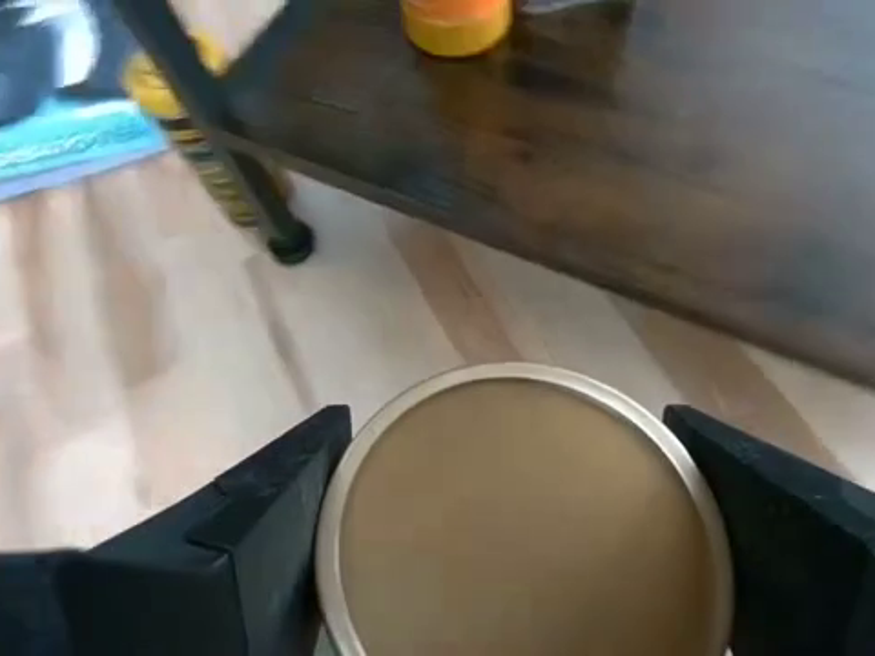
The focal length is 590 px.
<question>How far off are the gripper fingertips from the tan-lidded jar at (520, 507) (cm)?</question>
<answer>3cm</answer>
